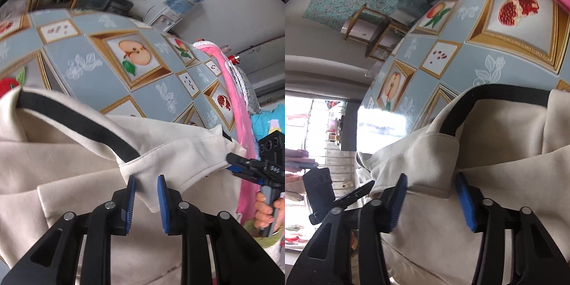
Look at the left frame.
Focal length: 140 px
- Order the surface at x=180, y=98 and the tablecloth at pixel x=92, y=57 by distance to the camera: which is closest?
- the tablecloth at pixel x=92, y=57
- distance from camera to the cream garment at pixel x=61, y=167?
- about 9.6 centimeters
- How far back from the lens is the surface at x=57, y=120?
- about 9.3 centimeters
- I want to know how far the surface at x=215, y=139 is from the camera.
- about 20.7 centimeters
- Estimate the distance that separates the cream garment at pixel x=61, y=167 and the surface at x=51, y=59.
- about 14.4 centimeters
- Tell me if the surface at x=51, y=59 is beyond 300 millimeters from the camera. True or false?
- false
